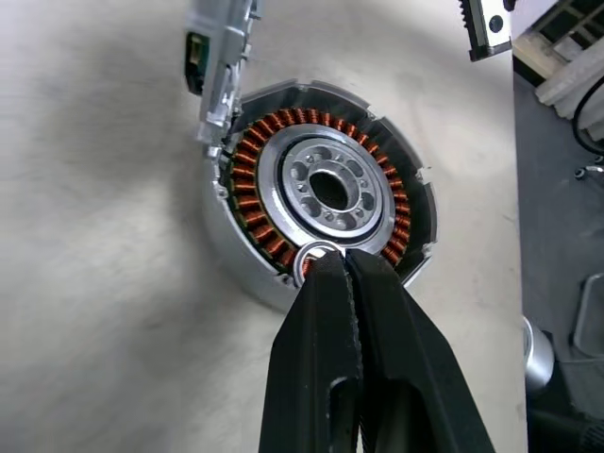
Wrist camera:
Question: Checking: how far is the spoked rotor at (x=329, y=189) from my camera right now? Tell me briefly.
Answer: I'd say 15.1 cm.

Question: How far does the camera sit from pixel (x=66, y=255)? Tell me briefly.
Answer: About 11.4 cm from the camera.

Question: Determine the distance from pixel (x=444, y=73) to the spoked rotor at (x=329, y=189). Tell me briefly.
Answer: ~18.1 cm

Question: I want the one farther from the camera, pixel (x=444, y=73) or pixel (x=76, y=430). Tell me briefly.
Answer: It's pixel (x=444, y=73).

